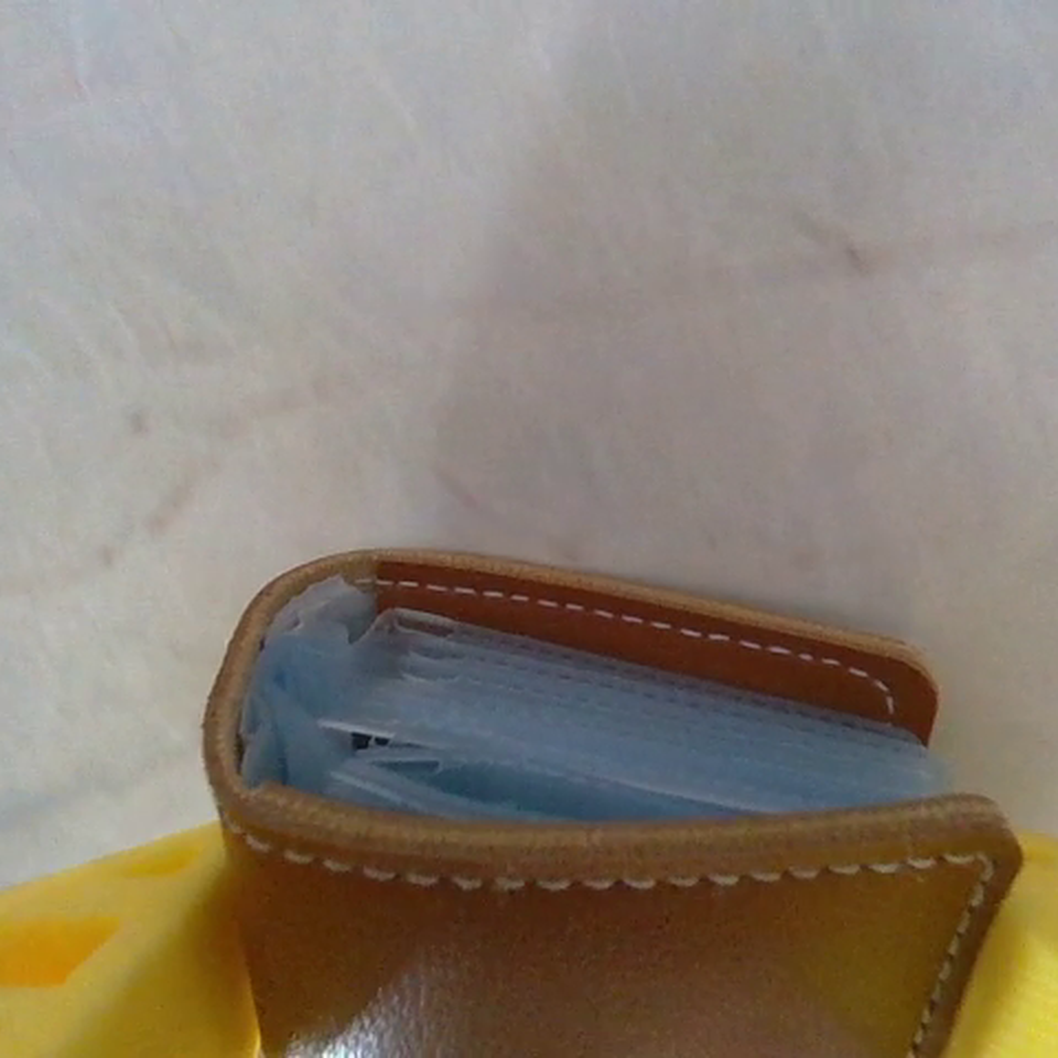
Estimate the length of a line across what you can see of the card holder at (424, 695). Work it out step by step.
True span ≈ 5.8 cm
Edges: (219, 804), (990, 804)
Span in the image = 990 − 219 = 771 px
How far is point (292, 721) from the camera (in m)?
0.074
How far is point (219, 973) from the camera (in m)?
0.076
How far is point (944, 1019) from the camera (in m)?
0.074
